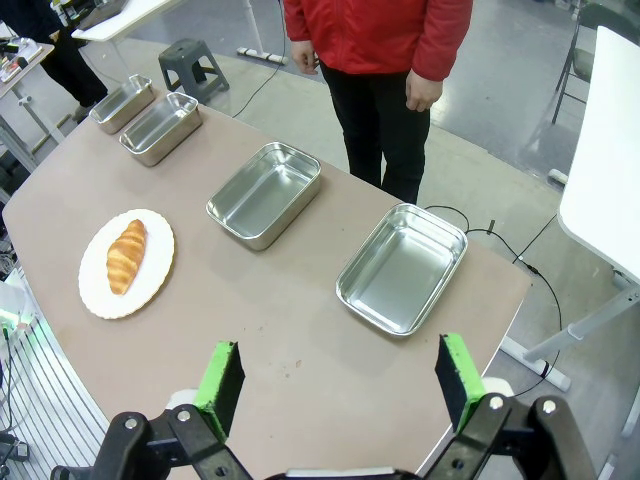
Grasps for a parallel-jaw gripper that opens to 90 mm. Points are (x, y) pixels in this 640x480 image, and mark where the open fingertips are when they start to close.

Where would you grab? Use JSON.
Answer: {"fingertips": [[357, 242], [381, 260]]}

